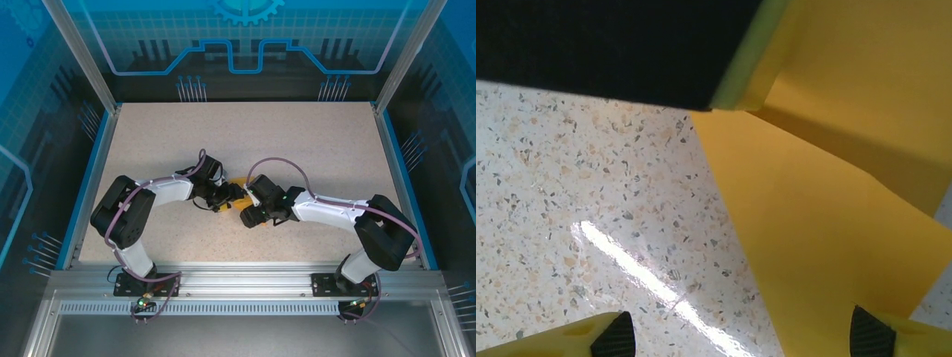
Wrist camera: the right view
What distance is there between point column 651, row 267 and the paper at column 838, row 230? Use millimeters. approx. 73 mm
Note to self: check how much farther point column 582, row 312 is from the camera than the paper at column 838, row 230. Use millimeters. approx. 25 mm
How far off is point column 767, row 355 from whoever took this picture? Use millimeters. approx. 131 mm
is point column 508, row 275 nearer to camera compared to point column 757, row 167
Yes or no? no
